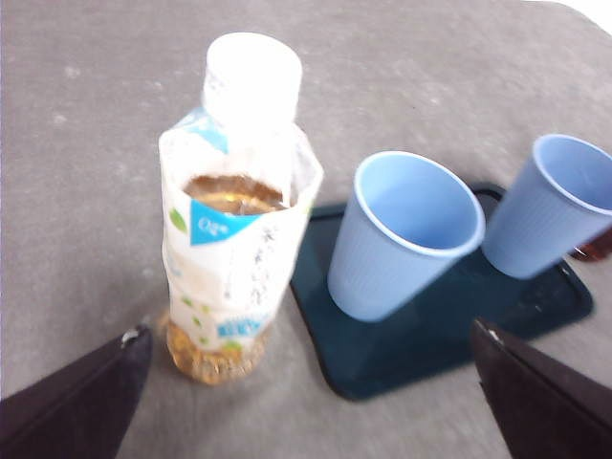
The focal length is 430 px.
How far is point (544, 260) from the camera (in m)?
0.372
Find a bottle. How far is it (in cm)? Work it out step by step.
Position in the image: (243, 172)
Opposite edges: (163, 210), (309, 206)
Size in the image = √((309 − 163)² + (210 − 206)²) = 146 px
Actual size ≈ 5.7 cm
Depth = focal length × actual size ÷ size in the image = 430 × 5.7 ÷ 146 = 16.8 cm
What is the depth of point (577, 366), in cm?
35.5
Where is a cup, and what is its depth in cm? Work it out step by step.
Position in the image: (413, 219)
Opposite edges: (328, 275), (455, 176)
Size in the image = √((455 − 328)² + (275 − 176)²) = 161 px
Actual size ≈ 11.4 cm
Depth = focal length × actual size ÷ size in the image = 430 × 11.4 ÷ 161 = 30.4 cm
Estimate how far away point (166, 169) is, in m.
0.157
